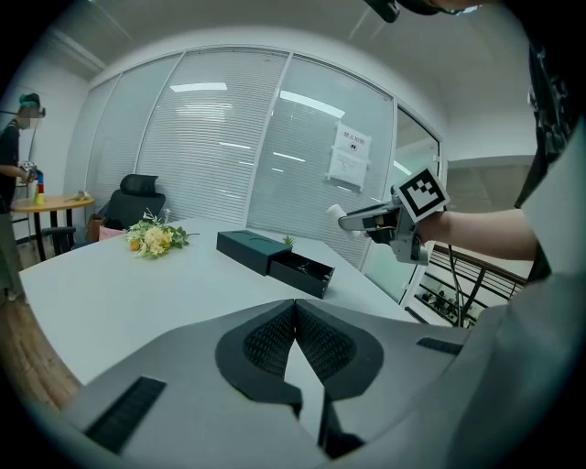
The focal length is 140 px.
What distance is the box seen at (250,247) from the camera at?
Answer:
The box seen at (250,247) sits about 40.5 cm away.
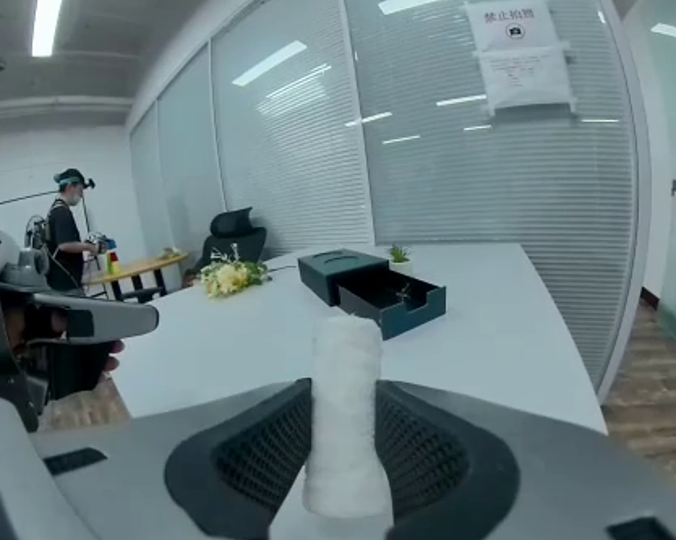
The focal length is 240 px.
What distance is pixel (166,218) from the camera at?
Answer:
Pixel (166,218) sits about 229.8 cm away.
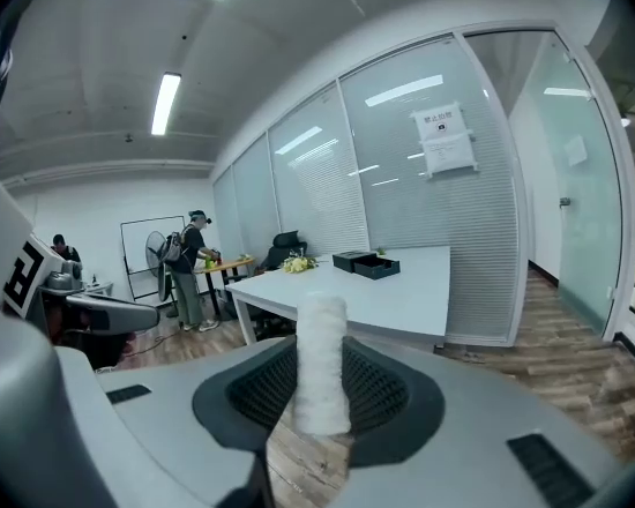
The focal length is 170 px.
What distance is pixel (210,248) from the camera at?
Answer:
Pixel (210,248) sits about 350.9 cm away.
